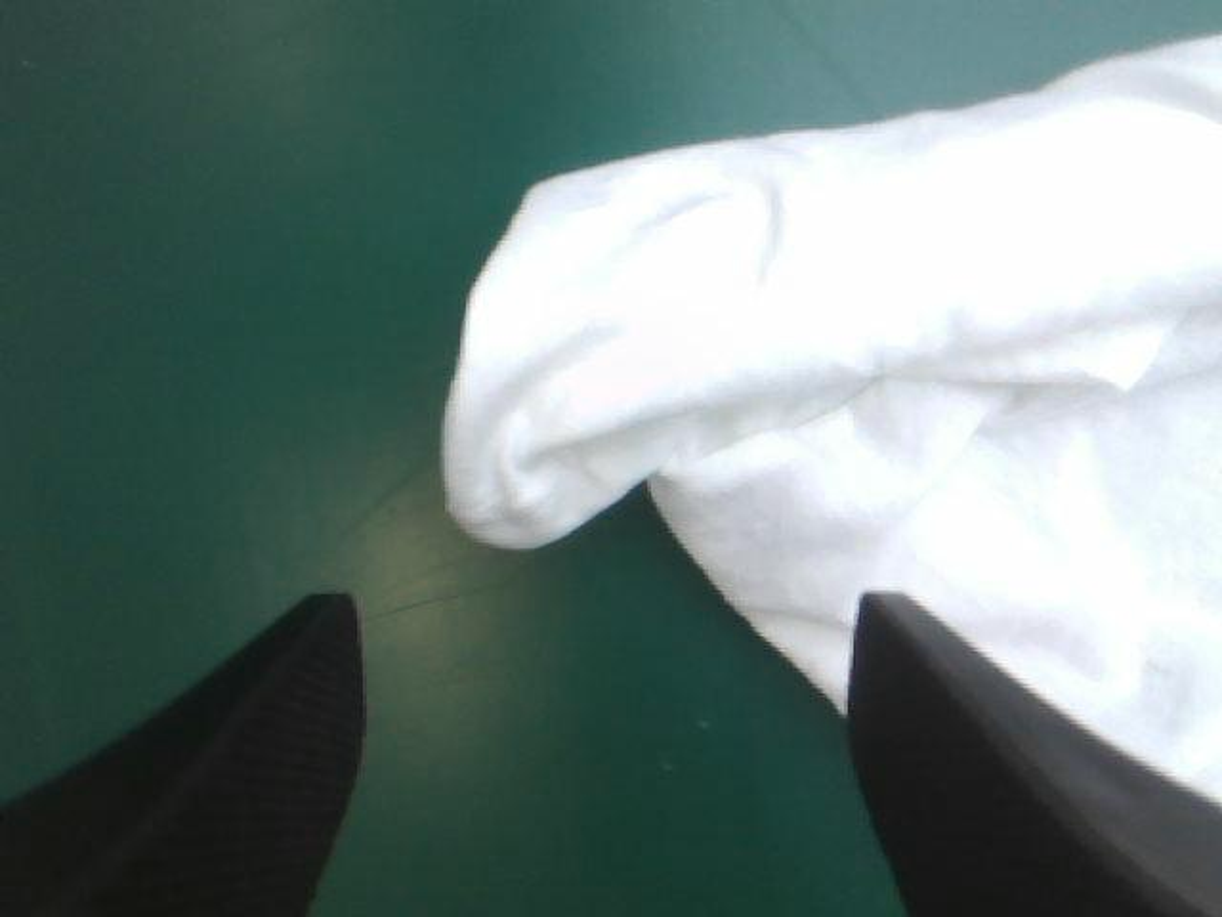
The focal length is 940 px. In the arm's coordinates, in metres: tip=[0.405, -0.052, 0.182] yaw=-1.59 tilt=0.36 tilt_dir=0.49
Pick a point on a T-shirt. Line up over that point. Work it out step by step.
T-shirt: pixel (917, 383)
Where the gripper would land: (675, 542)
Offset right in the image ≈ 0.047 m
Offset up in the image ≈ 0.032 m
Image right, in the arm's axes = (cos(yaw), sin(yaw)) = (cos(-1.59), sin(-1.59)) = (-0.019, -1.000)
Image up, in the arm's axes = (-sin(yaw), cos(yaw)) = (1.000, -0.019)
Move = offset right × image right + offset up × image up = 0.047 × (-0.019, -1.000) + 0.032 × (1.000, -0.019) = (0.031, -0.048) m
Goal = tip + move = (0.405, -0.052) + (0.031, -0.048) = (0.436, -0.100) m
Length of the move = √(0.031² + (-0.048)²) = 0.057 m
Already lined up (within 0.02 m)? 0.057 ≥ 0.02, so no
